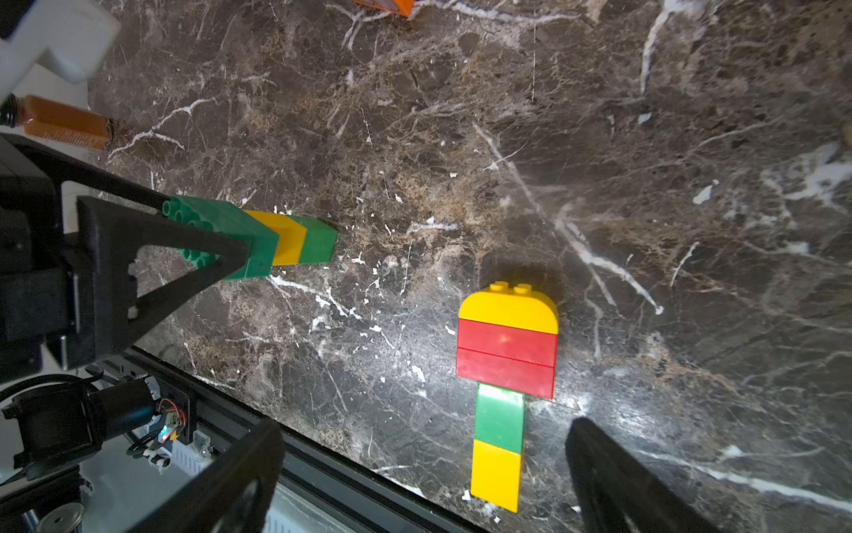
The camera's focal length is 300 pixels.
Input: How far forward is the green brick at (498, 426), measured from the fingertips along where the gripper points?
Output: 7.1 cm in the pointing direction.
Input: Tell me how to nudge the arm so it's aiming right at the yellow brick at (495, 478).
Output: Roughly 4.7 cm right and 12.3 cm down.
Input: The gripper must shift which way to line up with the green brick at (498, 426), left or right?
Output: Right for the green brick at (498, 426).
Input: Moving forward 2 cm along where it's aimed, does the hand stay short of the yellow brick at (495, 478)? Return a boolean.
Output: true
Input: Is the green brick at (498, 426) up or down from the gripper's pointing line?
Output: Shift down.
